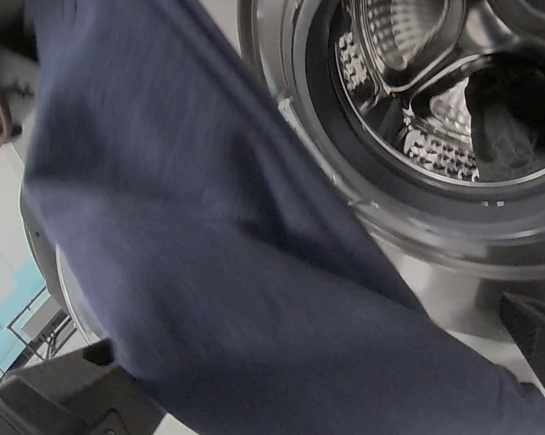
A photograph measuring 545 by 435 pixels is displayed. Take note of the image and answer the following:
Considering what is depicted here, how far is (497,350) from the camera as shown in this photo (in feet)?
1.363

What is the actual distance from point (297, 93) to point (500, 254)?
308 mm

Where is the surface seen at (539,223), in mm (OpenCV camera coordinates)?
(252, 20, 208)

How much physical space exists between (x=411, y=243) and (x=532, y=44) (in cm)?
36.5

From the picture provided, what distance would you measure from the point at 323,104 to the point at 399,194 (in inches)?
5.93

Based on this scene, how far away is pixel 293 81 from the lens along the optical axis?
30.5 centimetres

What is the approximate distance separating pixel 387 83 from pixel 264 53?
34.1cm

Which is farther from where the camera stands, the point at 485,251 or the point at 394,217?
the point at 394,217

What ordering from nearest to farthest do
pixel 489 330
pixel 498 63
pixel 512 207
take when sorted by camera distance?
pixel 512 207 → pixel 498 63 → pixel 489 330

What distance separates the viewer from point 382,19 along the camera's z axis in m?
0.438

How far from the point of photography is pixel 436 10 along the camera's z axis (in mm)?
342

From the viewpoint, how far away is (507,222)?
242 mm

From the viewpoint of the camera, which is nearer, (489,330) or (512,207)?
(512,207)

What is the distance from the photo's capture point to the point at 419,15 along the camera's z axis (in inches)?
14.74

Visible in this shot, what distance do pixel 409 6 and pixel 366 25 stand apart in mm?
101

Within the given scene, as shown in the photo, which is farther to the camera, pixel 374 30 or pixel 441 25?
pixel 374 30

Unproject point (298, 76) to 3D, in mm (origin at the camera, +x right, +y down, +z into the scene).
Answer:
(23, -152, 292)

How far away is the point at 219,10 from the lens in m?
0.300

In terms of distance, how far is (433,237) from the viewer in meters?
0.339

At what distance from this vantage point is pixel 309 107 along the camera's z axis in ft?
1.044

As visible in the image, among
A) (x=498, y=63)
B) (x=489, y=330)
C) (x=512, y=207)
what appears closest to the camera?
(x=512, y=207)

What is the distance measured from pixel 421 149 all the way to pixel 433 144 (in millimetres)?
30

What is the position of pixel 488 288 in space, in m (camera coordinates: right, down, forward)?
(0.282, 0.112, 0.328)
